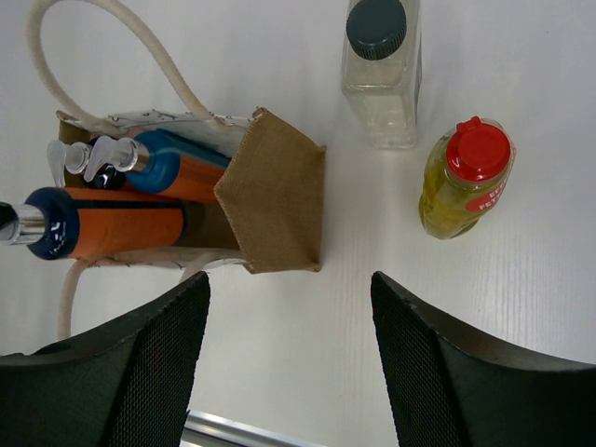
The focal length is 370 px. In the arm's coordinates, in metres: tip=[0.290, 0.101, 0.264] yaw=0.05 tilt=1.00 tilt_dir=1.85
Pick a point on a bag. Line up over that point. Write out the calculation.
Bag: pixel (264, 225)
Spot straight below the gripper: (372, 265)
Gap right in the picture ≈ -0.074 m
Gap up in the picture ≈ 0.035 m
Picture right, in the arm's axes = (cos(yaw), sin(yaw)) = (cos(0.05), sin(0.05)) = (0.999, 0.050)
Picture up, in the arm's axes = (-sin(yaw), cos(yaw)) = (-0.050, 0.999)
Move = gap right × picture right + gap up × picture up = -0.074 × (0.999, 0.050) + 0.035 × (-0.050, 0.999) = (-0.076, 0.031) m
Target = tip + move = (0.290, 0.101) + (-0.076, 0.031) = (0.214, 0.132) m
Length of the move = √((-0.076)² + 0.031²) = 0.082 m
Lined up before moving (within 0.02 m)? 0.082 ≥ 0.02, so no
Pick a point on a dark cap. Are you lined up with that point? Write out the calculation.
Dark cap: pixel (377, 25)
Spot straight below the gripper: (372, 265)
Gap right in the picture ≈ 0.029 m
Gap up in the picture ≈ 0.148 m
Picture right, in the arm's axes = (cos(yaw), sin(yaw)) = (cos(0.05), sin(0.05)) = (0.999, 0.050)
Picture up, in the arm's axes = (-sin(yaw), cos(yaw)) = (-0.050, 0.999)
Move = gap right × picture right + gap up × picture up = 0.029 × (0.999, 0.050) + 0.148 × (-0.050, 0.999) = (0.022, 0.149) m
Target = tip + move = (0.290, 0.101) + (0.022, 0.149) = (0.312, 0.250) m
Length of the move = √(0.022² + 0.149²) = 0.151 m
Lined up (within 0.02 m)? 0.151 ≥ 0.02, so no
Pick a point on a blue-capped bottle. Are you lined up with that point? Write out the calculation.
Blue-capped bottle: pixel (162, 163)
Spot straight below the gripper: (372, 265)
Gap right in the picture ≈ -0.160 m
Gap up in the picture ≈ 0.089 m
Picture right, in the arm's axes = (cos(yaw), sin(yaw)) = (cos(0.05), sin(0.05)) = (0.999, 0.050)
Picture up, in the arm's axes = (-sin(yaw), cos(yaw)) = (-0.050, 0.999)
Move = gap right × picture right + gap up × picture up = -0.160 × (0.999, 0.050) + 0.089 × (-0.050, 0.999) = (-0.164, 0.081) m
Target = tip + move = (0.290, 0.101) + (-0.164, 0.081) = (0.126, 0.182) m
Length of the move = √((-0.164)² + 0.081²) = 0.183 m
Lined up (within 0.02 m)? 0.183 ≥ 0.02, so no
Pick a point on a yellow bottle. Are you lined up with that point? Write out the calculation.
Yellow bottle: pixel (470, 160)
Spot straight below the gripper: (372, 265)
Gap right in the picture ≈ 0.075 m
Gap up in the picture ≈ 0.055 m
Picture right, in the arm's axes = (cos(yaw), sin(yaw)) = (cos(0.05), sin(0.05)) = (0.999, 0.050)
Picture up, in the arm's axes = (-sin(yaw), cos(yaw)) = (-0.050, 0.999)
Move = gap right × picture right + gap up × picture up = 0.075 × (0.999, 0.050) + 0.055 × (-0.050, 0.999) = (0.072, 0.059) m
Target = tip + move = (0.290, 0.101) + (0.072, 0.059) = (0.362, 0.160) m
Length of the move = √(0.072² + 0.059²) = 0.093 m
Lined up (within 0.02 m)? 0.093 ≥ 0.02, so no
